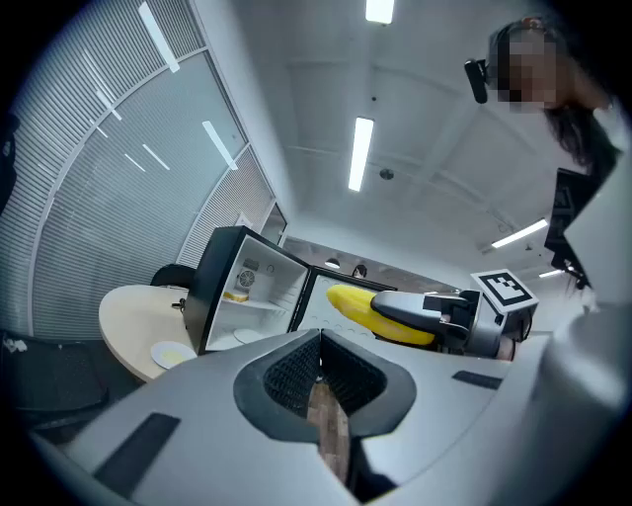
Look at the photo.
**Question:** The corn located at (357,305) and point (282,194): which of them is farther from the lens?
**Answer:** point (282,194)

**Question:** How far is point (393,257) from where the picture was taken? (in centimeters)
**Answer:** 293.6 centimeters

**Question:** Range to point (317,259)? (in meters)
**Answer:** 3.879 meters

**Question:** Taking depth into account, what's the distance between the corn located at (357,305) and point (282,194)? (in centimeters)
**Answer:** 278.1 centimeters

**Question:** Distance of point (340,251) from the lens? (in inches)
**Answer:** 122.7 inches

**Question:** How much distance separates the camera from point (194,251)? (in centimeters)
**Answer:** 119.7 centimeters

